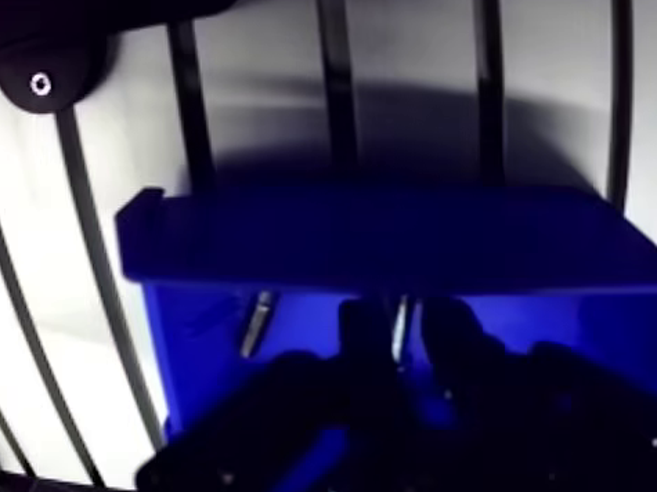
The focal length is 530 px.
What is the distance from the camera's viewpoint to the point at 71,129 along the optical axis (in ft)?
0.596

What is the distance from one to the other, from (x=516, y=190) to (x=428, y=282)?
0.079 meters

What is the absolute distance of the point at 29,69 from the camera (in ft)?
0.509

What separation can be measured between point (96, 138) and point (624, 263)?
0.572 feet

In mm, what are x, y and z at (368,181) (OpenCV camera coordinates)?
(13, -22, 177)

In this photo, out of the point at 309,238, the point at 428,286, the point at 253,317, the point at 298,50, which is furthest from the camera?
the point at 253,317

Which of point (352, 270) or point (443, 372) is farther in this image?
point (443, 372)

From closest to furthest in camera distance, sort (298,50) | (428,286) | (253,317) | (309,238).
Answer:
(428,286) → (309,238) → (298,50) → (253,317)

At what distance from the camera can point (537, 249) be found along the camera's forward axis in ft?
0.415

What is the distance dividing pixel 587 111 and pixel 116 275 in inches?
7.44

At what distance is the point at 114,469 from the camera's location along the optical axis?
0.250 m

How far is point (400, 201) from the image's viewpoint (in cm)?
16.0

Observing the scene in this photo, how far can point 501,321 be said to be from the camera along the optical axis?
7.85 inches

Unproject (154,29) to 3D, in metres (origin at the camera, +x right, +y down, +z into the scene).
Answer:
(-0.058, -0.073, 0.161)

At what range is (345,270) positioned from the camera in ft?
0.384

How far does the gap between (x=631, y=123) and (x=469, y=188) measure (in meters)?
0.068

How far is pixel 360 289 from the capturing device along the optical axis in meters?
0.110

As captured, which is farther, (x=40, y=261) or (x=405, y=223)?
(x=40, y=261)

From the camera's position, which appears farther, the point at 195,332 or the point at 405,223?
the point at 195,332

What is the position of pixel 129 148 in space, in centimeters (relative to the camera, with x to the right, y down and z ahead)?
(-7.1, -3.5, 17.8)

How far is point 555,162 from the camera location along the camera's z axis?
17.3cm

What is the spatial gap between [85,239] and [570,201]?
7.09 inches

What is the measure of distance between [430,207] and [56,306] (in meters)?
0.162
